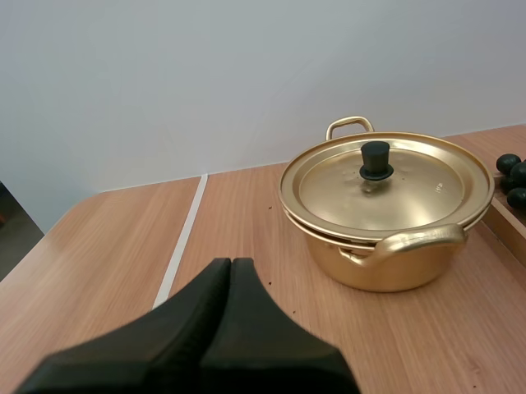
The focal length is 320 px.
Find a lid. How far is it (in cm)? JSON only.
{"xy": [351, 190], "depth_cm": 26.2}
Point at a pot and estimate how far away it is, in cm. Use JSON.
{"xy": [386, 211], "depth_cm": 23.5}
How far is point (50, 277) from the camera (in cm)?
36.2
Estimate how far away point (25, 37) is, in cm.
39.8
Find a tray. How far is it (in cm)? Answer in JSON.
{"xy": [506, 222], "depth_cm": 27.1}
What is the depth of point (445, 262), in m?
0.24
